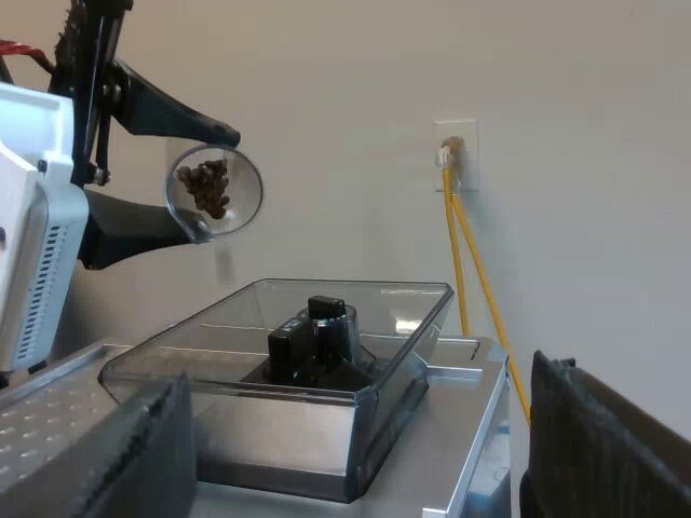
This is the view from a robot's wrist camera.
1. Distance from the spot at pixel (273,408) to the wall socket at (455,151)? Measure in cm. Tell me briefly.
Around 88.8 cm, point to point.
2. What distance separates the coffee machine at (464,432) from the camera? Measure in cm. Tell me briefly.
Around 34.2 cm.
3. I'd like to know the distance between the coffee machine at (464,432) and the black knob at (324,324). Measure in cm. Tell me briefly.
Looks like 9.8 cm.
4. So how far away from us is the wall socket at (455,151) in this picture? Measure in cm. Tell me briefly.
I'd say 111.1 cm.
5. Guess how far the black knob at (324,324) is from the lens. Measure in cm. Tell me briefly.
Around 37.8 cm.
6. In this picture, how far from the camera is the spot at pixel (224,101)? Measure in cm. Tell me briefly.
Estimated at 125.3 cm.
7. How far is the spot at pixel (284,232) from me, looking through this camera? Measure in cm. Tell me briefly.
Estimated at 128.4 cm.
